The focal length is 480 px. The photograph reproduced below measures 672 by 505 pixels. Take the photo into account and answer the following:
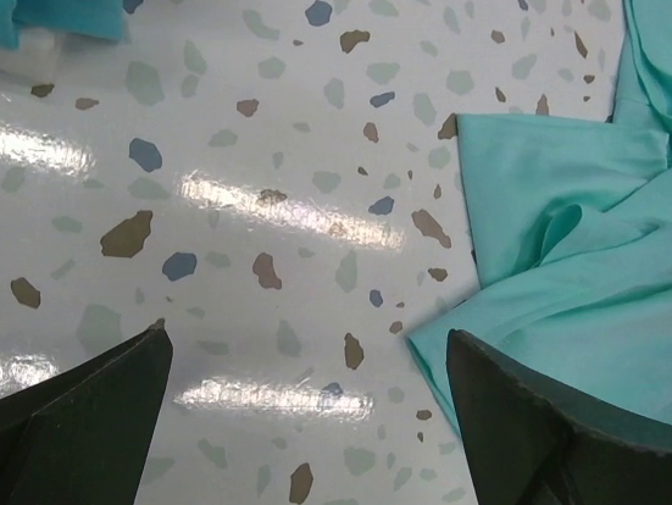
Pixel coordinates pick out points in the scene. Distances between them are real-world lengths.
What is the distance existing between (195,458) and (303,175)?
0.144 metres

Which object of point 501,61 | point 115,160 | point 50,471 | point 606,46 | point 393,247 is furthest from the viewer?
point 606,46

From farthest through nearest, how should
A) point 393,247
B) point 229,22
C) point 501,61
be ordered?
point 501,61 → point 393,247 → point 229,22

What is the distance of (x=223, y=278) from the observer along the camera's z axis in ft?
0.730

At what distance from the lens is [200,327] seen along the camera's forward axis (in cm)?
21.8

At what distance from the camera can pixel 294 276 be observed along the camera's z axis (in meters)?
0.236

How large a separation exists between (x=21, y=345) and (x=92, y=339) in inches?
1.03

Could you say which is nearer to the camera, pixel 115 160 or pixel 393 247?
pixel 115 160

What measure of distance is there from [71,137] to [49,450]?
0.155m

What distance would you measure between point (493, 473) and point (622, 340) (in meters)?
0.236

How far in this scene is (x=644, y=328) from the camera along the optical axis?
0.300m

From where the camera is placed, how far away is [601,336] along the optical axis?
28.5 cm

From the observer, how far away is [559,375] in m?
0.276

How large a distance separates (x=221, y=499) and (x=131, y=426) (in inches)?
5.01

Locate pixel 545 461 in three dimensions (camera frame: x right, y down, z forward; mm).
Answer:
(37, 36, 82)

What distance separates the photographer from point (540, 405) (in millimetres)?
86

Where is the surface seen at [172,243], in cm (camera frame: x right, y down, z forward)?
(-7.4, -0.4, 21.3)

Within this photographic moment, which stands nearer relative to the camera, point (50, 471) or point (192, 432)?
point (50, 471)

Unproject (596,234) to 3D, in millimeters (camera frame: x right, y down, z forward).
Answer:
(152, -10, 277)

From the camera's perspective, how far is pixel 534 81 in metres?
0.300

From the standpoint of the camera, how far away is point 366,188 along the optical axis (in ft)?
0.829

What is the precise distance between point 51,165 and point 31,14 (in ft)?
0.187

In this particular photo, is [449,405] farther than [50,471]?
Yes
